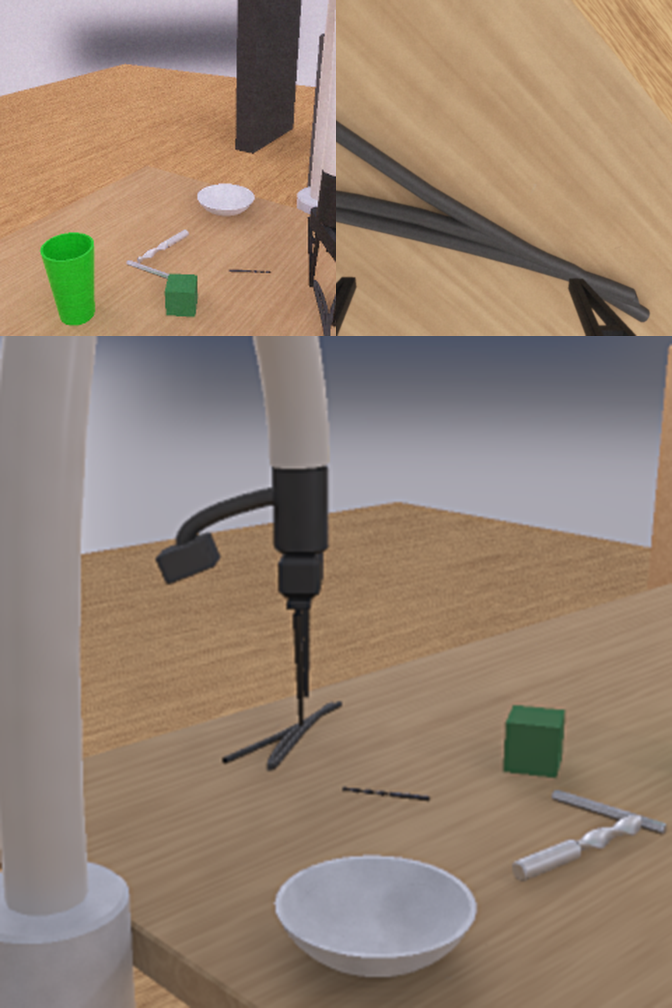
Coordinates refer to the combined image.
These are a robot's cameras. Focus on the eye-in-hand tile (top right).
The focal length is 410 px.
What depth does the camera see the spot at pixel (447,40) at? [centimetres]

around 12.3cm

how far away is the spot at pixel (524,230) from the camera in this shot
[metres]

around 0.149m

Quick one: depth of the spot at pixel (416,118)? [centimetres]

around 13.2cm

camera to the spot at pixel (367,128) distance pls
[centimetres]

around 13.2cm

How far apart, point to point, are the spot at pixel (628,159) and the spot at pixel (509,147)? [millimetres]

around 40mm

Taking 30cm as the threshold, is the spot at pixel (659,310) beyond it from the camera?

no

